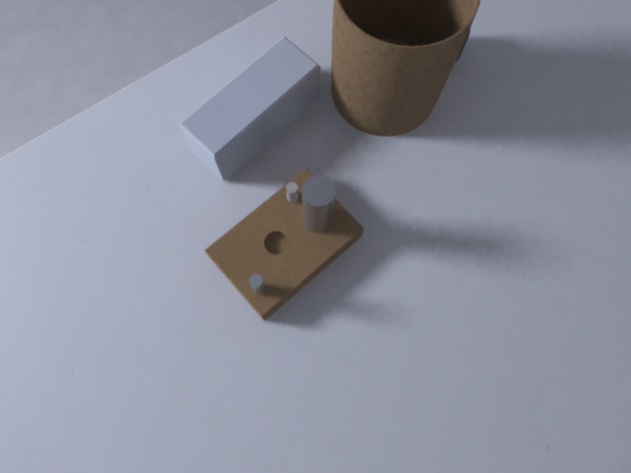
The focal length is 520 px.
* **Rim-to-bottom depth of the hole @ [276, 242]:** 4 millimeters
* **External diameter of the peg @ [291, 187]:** 7 millimeters
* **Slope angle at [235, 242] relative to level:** 0°
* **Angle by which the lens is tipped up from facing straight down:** 18°
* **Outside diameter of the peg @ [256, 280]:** 7 millimeters
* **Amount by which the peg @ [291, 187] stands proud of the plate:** 15 millimeters
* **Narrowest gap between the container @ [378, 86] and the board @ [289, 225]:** 48 millimeters
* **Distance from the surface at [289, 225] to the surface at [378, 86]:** 93 millimeters
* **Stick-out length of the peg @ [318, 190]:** 44 millimeters
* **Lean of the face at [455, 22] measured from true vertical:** 1°
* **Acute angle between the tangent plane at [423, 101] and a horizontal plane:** 89°
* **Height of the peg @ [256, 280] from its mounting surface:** 23 millimeters
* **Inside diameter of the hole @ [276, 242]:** 14 millimeters
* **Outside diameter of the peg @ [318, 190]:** 17 millimeters
